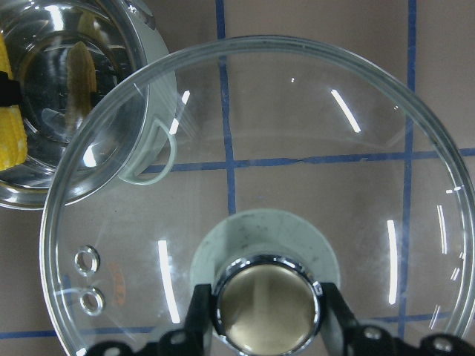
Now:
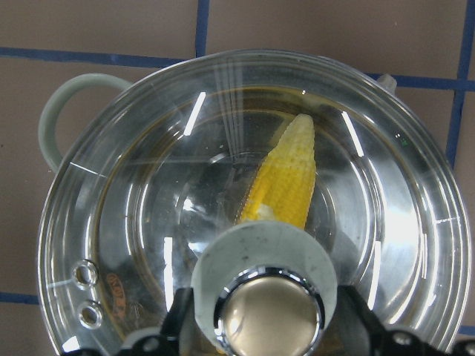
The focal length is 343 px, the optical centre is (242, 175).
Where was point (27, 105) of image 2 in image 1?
out of view
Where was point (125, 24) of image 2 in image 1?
out of view
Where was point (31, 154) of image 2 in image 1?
out of view
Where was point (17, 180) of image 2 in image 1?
out of view
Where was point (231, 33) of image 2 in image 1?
out of view
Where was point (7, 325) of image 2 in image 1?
out of view
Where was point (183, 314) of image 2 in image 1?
on the gripper
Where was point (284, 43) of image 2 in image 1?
out of view
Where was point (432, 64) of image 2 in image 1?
out of view
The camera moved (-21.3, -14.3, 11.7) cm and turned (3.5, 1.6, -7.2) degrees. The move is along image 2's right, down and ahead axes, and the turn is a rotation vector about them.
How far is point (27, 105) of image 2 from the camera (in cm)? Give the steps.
In image 1: out of view, so can't triangulate
Depth by eye ≈ 32.2 cm
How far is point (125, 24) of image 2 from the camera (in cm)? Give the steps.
In image 1: out of view, so can't triangulate
Depth by eye ≈ 31.1 cm
